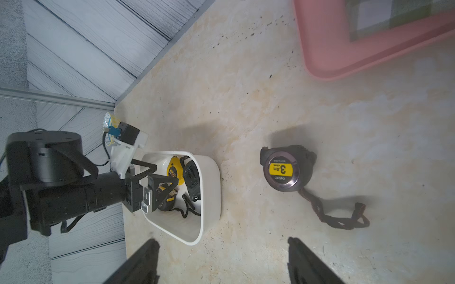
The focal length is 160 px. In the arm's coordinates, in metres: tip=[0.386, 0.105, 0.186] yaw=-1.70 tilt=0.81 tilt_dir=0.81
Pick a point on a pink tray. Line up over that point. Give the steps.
Pink tray: pixel (335, 57)
Spot straight below the gripper: (303, 188)
Offset right in the image ≈ 0.034 m
Offset up in the image ≈ 0.159 m
Image right, in the arm's axes = (cos(yaw), sin(yaw)) = (cos(-1.70), sin(-1.70)) = (-0.129, -0.992)
Image up, in the arm's axes = (-sin(yaw), cos(yaw)) = (0.992, -0.129)
Move = offset right × image right + offset up × image up = 0.034 × (-0.129, -0.992) + 0.159 × (0.992, -0.129) = (0.153, -0.054) m
New position = tip + move = (0.386, 0.105) + (0.153, -0.054) = (0.539, 0.051) m
Distance to move = √(0.153² + (-0.054)²) = 0.162 m
Lined up before the move (within 0.02 m)? 0.162 ≥ 0.02, so no
